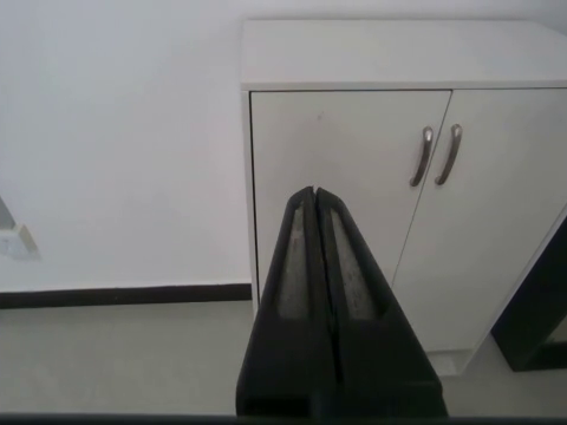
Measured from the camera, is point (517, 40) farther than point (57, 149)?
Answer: Nope.
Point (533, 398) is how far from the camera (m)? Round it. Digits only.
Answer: 0.95
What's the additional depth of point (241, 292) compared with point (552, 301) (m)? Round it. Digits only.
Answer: 0.27
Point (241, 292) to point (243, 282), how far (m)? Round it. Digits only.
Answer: 0.03
